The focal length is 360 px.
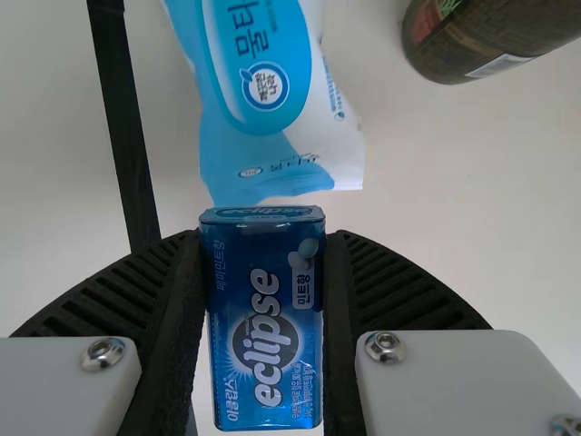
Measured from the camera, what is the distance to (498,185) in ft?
0.75

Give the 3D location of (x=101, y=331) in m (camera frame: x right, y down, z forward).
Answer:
(-0.040, 0.024, 0.074)

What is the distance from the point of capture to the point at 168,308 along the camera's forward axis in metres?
0.08

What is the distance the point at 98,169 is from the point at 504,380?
0.704 feet

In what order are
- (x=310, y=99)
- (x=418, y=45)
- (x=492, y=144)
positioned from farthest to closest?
(x=492, y=144), (x=418, y=45), (x=310, y=99)

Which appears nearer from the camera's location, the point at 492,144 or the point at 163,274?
the point at 163,274

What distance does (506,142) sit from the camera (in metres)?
0.23

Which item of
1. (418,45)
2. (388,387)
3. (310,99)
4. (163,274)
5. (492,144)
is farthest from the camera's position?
(492,144)

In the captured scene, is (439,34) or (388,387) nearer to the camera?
(388,387)

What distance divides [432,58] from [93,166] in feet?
0.66

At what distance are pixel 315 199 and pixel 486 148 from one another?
0.12m

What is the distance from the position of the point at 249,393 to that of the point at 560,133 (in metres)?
0.25

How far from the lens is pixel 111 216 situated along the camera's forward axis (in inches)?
8.13

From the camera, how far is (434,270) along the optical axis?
228mm

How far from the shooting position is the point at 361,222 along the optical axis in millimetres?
221

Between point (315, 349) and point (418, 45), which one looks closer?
point (315, 349)

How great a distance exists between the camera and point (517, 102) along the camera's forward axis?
22.7 cm

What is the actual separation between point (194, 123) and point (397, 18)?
13.9cm

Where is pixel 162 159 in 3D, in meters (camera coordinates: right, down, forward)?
(-0.075, -0.034, 0.208)

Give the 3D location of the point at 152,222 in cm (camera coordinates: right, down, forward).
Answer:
(-8.2, 0.3, 20.9)

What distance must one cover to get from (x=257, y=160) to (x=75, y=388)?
0.13 m

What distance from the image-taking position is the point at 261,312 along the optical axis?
0.11 meters

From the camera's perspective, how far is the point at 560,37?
13.6 centimetres
